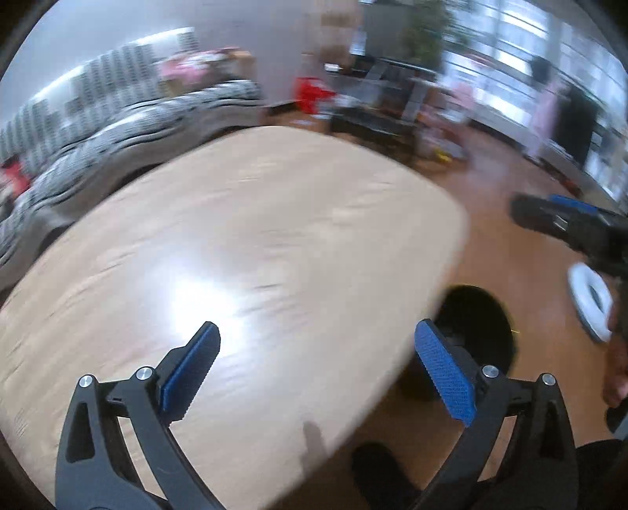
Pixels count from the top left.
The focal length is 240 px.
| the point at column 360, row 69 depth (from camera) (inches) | 77.4 |
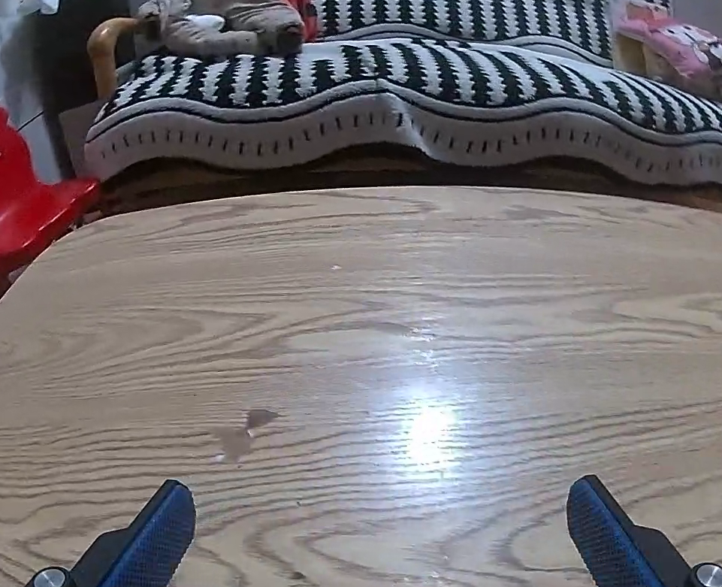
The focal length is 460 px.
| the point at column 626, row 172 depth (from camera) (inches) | 33.8 |
